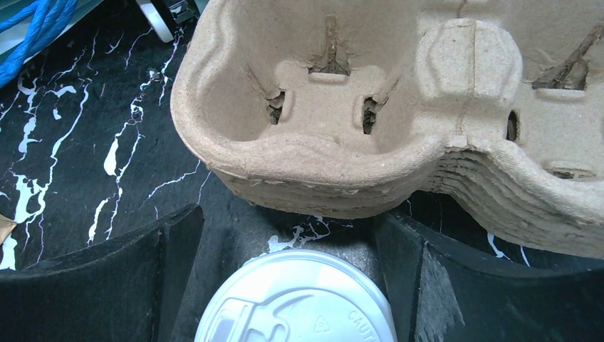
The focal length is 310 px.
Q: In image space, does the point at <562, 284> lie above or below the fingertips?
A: below
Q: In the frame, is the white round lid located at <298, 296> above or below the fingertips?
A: below
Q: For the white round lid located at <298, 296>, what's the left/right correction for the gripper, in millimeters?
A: right by 6
